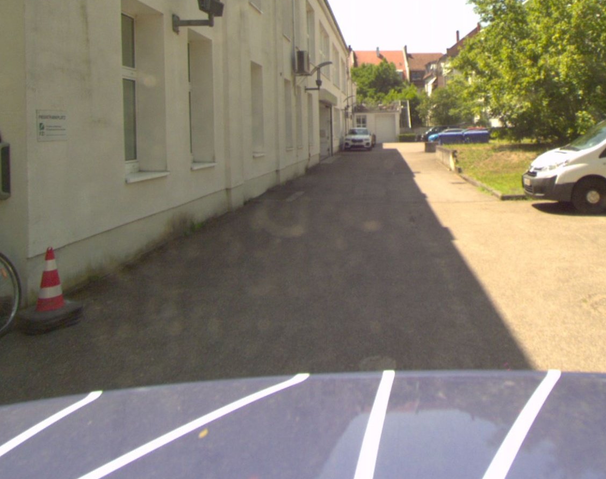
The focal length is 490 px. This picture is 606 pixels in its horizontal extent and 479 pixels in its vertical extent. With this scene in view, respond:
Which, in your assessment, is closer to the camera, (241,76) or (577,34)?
(241,76)

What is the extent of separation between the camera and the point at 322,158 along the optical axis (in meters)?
24.8

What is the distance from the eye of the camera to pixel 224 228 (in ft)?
30.5

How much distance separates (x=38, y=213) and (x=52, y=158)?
0.52 meters

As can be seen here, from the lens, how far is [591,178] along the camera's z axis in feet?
25.8

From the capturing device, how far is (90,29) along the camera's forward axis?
17.7 feet

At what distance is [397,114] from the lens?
57.6 m

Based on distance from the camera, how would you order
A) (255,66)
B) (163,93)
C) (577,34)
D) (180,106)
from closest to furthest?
(163,93) < (180,106) < (255,66) < (577,34)

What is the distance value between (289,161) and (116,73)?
10.3 metres

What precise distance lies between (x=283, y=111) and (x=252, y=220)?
5.73 metres

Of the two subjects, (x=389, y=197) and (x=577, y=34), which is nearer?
(x=389, y=197)

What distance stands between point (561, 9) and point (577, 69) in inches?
84.9

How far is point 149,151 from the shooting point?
725 cm

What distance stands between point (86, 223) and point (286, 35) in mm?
12200

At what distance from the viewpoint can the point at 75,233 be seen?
18.1ft

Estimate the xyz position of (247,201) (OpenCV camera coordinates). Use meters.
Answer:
(-1.18, -0.89, 11.51)

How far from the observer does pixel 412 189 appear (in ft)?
45.1

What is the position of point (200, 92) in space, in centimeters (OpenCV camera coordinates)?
(-183, -265, 896)

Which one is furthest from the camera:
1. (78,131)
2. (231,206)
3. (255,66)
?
(255,66)

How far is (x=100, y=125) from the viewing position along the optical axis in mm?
5748

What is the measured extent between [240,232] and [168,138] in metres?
2.20

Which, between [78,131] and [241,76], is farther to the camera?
[241,76]

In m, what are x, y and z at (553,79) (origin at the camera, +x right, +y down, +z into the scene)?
(8.78, -5.39, 15.29)
